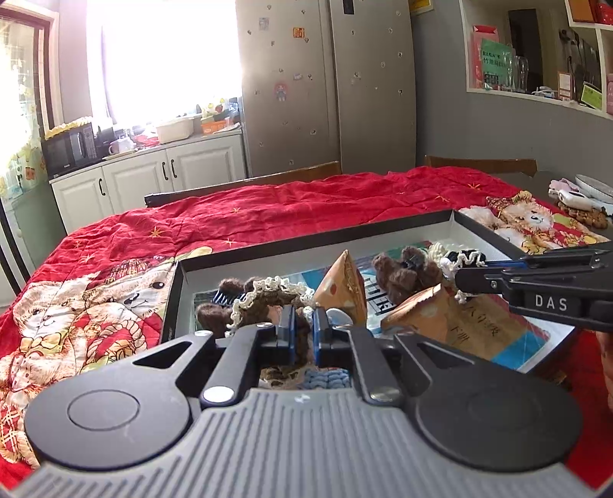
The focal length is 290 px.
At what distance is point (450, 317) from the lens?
0.676ft

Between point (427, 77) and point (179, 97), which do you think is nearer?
point (427, 77)

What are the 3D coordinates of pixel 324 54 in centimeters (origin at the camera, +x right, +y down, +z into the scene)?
(9.9, -88.8, 112.3)

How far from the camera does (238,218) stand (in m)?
0.413

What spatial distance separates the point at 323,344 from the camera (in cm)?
9.7

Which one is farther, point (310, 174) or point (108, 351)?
point (310, 174)

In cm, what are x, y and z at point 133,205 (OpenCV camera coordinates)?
(-105.0, -23.9, 153.5)

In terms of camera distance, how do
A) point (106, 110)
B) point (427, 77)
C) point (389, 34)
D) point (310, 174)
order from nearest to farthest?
point (310, 174) < point (389, 34) < point (427, 77) < point (106, 110)

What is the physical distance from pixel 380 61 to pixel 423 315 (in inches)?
56.48

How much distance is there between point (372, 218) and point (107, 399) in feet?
1.262

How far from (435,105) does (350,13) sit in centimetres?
65.1

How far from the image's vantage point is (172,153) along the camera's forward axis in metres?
1.481

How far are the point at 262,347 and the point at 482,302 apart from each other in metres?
0.210

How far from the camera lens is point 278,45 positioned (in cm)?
105.9

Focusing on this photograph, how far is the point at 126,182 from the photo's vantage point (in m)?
1.465

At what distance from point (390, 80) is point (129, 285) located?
1.462 metres

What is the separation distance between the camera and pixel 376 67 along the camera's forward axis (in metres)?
1.202

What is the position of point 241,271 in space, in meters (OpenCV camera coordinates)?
(-0.059, 0.026, 0.268)

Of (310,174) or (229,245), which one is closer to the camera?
(229,245)

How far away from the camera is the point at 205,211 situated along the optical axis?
1.484 feet

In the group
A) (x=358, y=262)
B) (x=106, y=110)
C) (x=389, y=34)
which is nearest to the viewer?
(x=358, y=262)

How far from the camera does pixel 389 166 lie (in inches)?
56.92

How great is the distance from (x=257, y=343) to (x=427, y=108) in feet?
5.287
